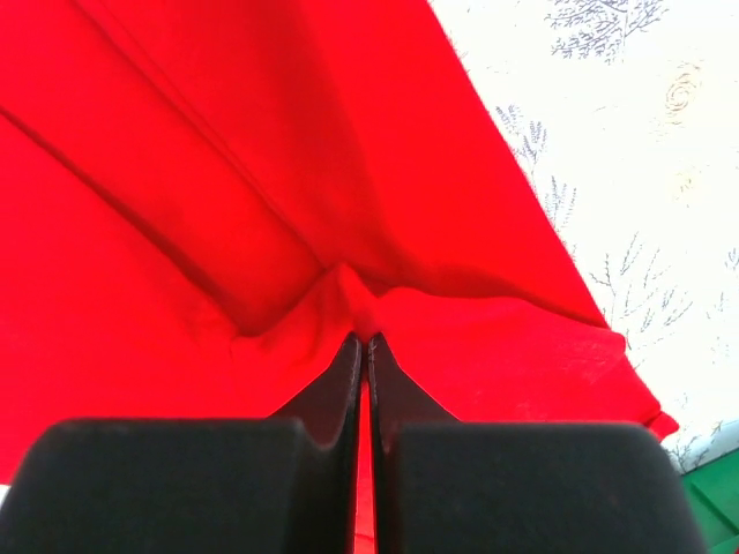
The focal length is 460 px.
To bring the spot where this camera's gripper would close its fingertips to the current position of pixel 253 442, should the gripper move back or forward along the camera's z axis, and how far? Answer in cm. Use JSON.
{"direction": "back", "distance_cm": 11.6}

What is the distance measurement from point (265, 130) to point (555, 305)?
0.156m

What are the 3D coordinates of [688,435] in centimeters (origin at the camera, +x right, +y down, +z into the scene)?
(22.3, 10.7, 31.4)

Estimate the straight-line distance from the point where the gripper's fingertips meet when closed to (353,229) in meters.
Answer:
0.050

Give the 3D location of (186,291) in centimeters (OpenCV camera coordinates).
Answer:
(-7.0, 0.4, 17.3)

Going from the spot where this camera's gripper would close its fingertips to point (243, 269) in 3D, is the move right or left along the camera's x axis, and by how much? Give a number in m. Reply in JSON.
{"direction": "left", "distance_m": 0.048}

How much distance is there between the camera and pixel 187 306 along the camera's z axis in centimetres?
17.4

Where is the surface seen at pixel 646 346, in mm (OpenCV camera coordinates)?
(160, 38, 261)

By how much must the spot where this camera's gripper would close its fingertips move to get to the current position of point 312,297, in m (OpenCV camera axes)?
(-0.022, -0.013, 0.036)

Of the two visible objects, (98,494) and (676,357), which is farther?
(676,357)

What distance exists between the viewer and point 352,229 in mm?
178

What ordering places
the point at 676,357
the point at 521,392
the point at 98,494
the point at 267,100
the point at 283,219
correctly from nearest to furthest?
1. the point at 98,494
2. the point at 267,100
3. the point at 283,219
4. the point at 521,392
5. the point at 676,357

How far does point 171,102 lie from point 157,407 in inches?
4.82

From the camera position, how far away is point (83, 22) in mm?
132

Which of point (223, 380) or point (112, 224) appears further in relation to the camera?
point (223, 380)

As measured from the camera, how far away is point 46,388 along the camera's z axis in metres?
0.175

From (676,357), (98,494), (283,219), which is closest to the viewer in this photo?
(98,494)

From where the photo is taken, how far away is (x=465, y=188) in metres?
0.185

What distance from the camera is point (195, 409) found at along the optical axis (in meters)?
0.194

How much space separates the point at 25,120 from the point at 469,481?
0.170m

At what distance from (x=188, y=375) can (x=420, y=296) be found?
102mm

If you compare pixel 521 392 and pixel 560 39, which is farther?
pixel 521 392

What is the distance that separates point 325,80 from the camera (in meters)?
0.152

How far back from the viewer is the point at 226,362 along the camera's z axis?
18.4cm

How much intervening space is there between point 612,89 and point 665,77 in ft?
0.082

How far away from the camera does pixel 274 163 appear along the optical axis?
162mm

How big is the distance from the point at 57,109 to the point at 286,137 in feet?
0.234
